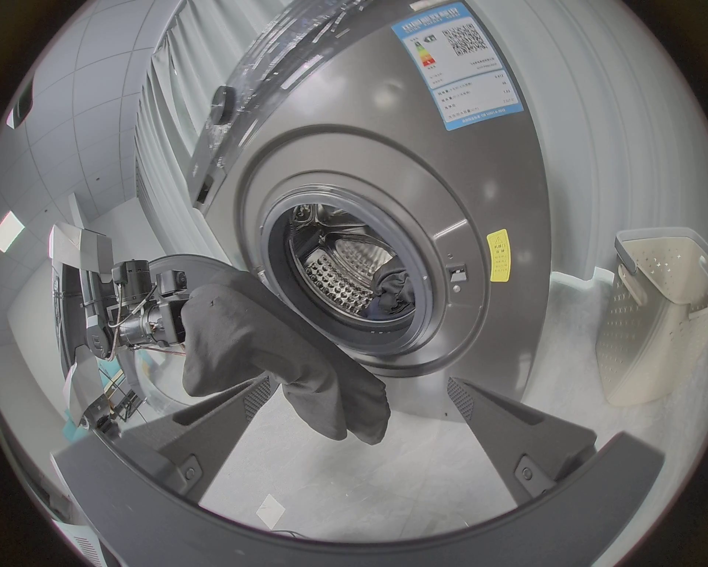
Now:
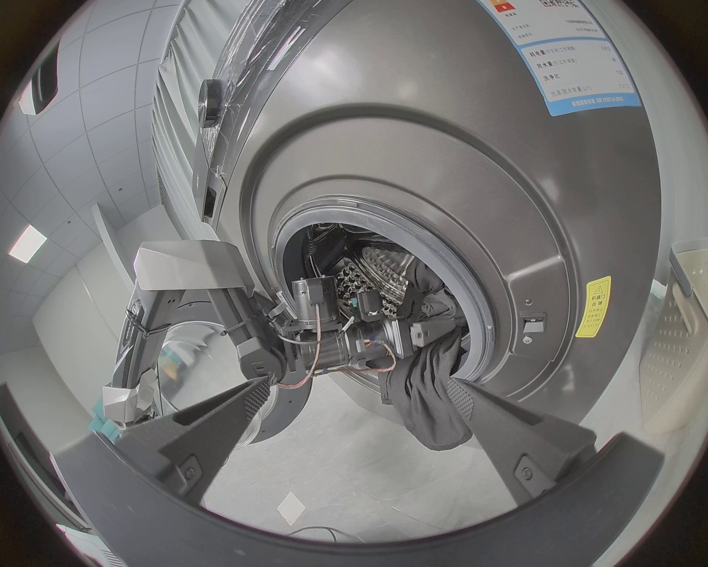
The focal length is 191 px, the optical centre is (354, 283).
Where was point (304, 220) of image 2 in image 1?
[291, 202]
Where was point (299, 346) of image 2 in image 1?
moved
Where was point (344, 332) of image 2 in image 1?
moved
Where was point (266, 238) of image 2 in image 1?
[255, 219]
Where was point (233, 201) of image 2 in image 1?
[229, 188]
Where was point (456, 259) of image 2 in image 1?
[396, 226]
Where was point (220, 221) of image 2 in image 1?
[212, 206]
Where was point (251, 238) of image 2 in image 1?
[240, 221]
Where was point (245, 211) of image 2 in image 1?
[239, 197]
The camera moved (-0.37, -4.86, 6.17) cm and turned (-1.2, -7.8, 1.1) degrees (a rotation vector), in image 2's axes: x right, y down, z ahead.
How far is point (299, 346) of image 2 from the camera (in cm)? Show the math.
Same point in image 1: it moved, so can't triangulate
Depth ≈ 23.0 cm
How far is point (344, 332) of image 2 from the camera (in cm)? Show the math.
Same point in image 1: it moved, so can't triangulate
Depth ≈ 23.7 cm
